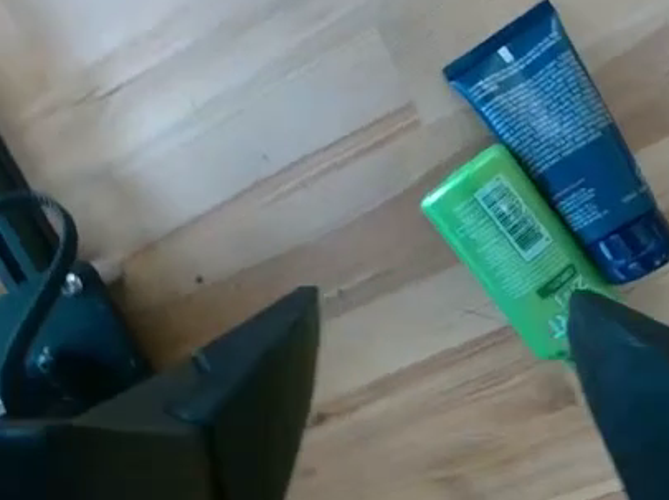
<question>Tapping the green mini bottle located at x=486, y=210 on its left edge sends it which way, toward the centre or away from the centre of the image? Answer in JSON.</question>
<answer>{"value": "away from the centre"}</answer>
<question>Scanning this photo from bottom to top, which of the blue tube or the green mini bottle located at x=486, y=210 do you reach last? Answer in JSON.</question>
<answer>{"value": "the blue tube"}</answer>
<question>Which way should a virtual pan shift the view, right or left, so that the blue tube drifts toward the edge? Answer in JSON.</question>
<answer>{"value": "left"}</answer>
